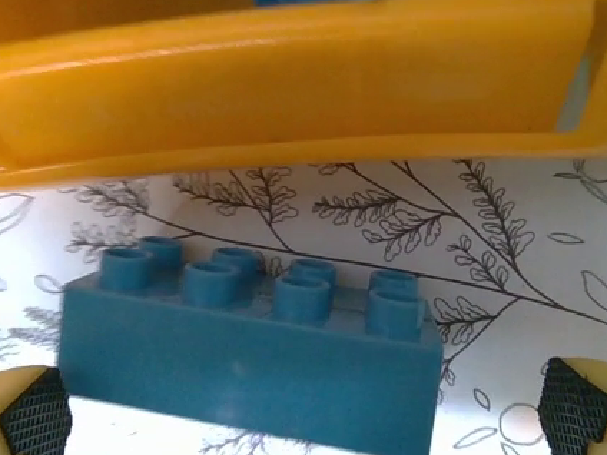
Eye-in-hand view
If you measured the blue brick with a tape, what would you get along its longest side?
About 62 mm
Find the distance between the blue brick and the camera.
About 89 mm
